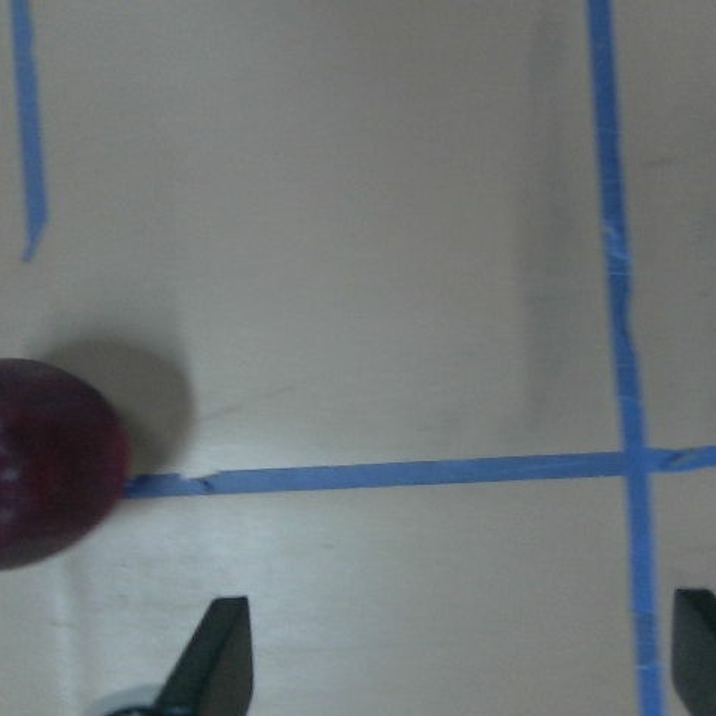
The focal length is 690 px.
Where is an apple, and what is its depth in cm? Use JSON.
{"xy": [26, 443], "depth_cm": 25.0}
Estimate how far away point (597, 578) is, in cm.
28.6
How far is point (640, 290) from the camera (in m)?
0.280
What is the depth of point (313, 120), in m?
0.287
